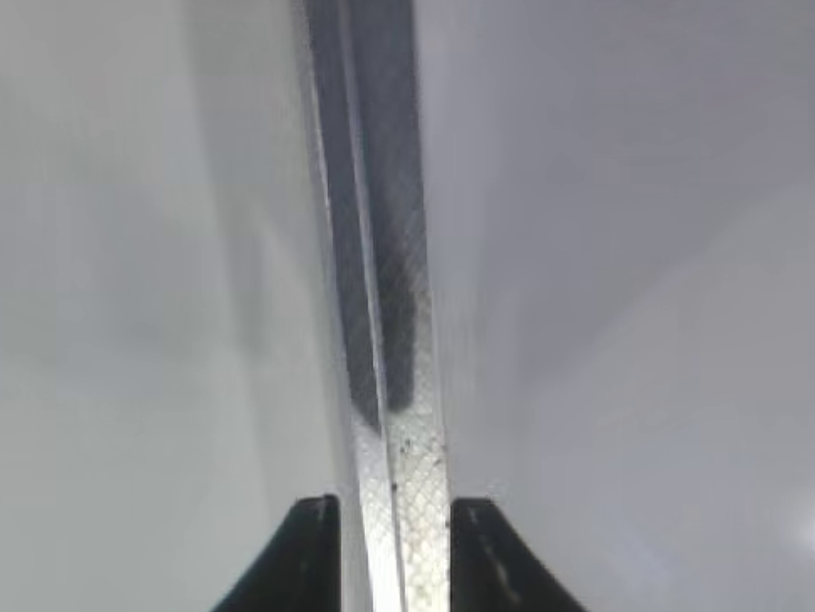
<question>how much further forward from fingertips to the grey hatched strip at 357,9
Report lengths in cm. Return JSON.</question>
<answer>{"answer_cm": 3.5}</answer>
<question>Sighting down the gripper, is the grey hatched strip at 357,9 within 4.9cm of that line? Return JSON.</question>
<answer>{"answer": false}</answer>
